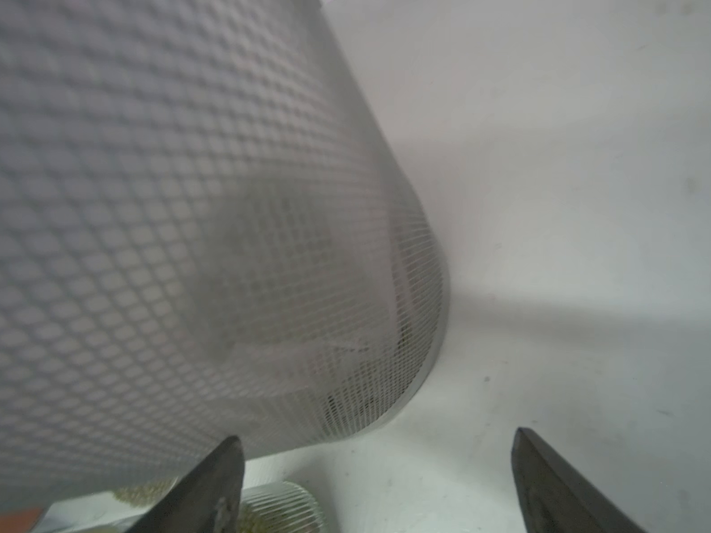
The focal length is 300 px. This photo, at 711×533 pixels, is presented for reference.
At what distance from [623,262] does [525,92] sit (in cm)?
13.9

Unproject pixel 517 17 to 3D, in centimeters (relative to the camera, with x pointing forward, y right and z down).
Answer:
(26.2, 13.6, -19.7)

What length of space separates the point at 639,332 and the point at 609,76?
0.162 metres

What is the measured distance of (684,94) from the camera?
178 mm

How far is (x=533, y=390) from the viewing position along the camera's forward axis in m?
0.154

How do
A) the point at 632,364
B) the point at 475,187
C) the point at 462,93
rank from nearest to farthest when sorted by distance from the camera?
the point at 632,364
the point at 475,187
the point at 462,93

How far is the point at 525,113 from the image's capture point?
8.76 inches

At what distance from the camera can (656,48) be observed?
196 millimetres

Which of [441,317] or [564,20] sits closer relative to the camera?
[441,317]

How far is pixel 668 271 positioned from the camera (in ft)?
0.489

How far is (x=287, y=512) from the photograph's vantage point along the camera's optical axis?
185mm

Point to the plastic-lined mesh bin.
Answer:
[140, 231]

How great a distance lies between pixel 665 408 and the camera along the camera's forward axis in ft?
0.427

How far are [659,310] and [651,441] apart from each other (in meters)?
0.057

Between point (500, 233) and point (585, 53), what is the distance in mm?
141

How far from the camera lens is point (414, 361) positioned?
17.6 centimetres

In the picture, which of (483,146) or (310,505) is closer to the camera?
(310,505)

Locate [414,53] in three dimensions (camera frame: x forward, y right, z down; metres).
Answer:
(0.308, 0.058, -0.198)

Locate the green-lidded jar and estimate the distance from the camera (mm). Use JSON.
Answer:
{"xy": [279, 505], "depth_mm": 189}
